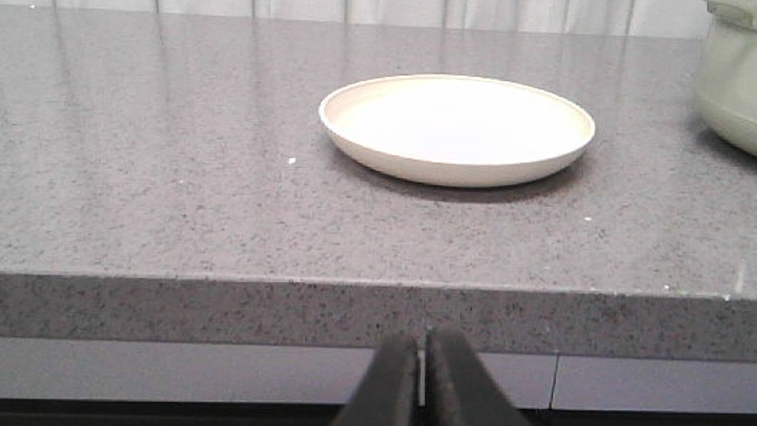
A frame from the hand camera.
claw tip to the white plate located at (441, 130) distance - 427 mm
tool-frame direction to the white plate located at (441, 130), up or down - down
